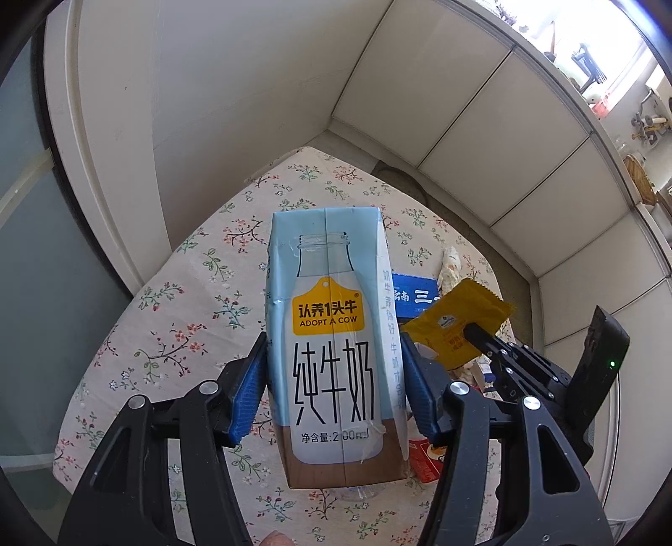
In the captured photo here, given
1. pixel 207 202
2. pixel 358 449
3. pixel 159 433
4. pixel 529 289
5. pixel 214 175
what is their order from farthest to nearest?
1. pixel 529 289
2. pixel 207 202
3. pixel 214 175
4. pixel 358 449
5. pixel 159 433

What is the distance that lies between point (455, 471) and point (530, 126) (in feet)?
3.260

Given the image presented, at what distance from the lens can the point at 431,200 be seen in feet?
3.252

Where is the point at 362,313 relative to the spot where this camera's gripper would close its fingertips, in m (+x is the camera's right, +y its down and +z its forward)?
(0.010, -0.020, -0.036)

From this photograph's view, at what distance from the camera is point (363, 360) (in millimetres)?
89

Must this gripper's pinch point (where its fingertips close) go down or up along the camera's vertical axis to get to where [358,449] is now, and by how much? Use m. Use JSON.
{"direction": "down", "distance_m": 0.028}

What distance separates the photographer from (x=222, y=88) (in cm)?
30.7

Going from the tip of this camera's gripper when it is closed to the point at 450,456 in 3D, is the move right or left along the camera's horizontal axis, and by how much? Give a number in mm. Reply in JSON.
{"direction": "right", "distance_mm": 29}

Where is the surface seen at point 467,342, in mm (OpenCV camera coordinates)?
(131, 68, 229)

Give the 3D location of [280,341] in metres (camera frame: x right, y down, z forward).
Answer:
(-0.021, 0.025, 0.093)

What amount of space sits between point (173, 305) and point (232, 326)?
0.223 feet

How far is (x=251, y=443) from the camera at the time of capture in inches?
7.94

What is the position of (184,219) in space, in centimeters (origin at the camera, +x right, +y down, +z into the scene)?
(-30.9, -11.2, 45.7)

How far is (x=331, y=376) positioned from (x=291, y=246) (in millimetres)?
54

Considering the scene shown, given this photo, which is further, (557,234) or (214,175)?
(557,234)

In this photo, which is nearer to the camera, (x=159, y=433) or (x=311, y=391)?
(x=159, y=433)

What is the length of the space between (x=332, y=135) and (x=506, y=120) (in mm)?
686

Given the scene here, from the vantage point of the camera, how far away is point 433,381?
0.258ft

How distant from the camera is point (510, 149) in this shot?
683 millimetres

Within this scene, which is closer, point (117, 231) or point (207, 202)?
point (117, 231)

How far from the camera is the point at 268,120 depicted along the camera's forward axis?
0.515m

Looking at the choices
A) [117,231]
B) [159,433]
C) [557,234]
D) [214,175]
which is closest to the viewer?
[159,433]

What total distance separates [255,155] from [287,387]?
63.2 centimetres

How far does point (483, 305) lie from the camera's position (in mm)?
208

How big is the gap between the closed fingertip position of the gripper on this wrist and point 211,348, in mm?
162

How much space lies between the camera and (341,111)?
863mm

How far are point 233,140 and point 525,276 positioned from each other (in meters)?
1.328
